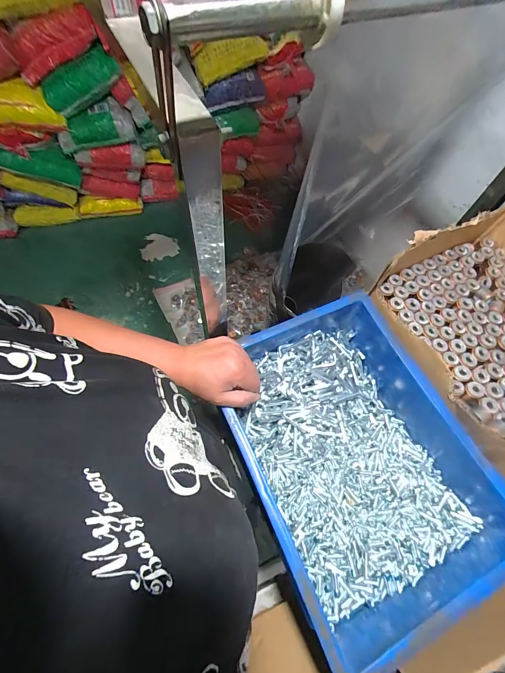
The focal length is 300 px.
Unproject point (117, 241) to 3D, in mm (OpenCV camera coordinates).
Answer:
(-806, -568, 1802)

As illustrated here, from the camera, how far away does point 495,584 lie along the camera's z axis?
0.341 meters

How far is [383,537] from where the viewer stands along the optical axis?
426 mm

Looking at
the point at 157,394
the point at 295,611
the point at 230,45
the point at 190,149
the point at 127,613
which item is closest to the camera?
the point at 127,613

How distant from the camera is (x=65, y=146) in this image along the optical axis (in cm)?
146.2

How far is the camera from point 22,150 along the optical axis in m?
1.381

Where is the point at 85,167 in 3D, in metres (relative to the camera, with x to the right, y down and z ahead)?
(-0.883, -0.891, 1.600)

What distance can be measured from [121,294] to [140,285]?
111 millimetres

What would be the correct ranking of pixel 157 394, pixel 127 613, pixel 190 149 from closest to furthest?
pixel 127 613 → pixel 157 394 → pixel 190 149

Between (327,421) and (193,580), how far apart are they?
35.0cm

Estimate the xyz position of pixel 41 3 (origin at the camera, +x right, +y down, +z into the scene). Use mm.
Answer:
(-824, -1304, 1184)

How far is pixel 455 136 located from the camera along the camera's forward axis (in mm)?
964

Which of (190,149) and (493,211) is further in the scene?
(493,211)

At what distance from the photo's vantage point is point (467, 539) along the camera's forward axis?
1.404 ft

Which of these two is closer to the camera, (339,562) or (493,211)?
(339,562)

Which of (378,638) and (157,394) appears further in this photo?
(378,638)

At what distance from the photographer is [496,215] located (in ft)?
1.611

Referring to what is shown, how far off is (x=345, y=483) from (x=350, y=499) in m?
0.022

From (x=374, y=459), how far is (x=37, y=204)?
2.022 meters

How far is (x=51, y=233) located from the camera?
1.757m

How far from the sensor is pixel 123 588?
6.70 inches

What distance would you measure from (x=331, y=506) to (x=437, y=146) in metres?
1.173

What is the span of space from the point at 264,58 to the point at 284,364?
165.9 cm
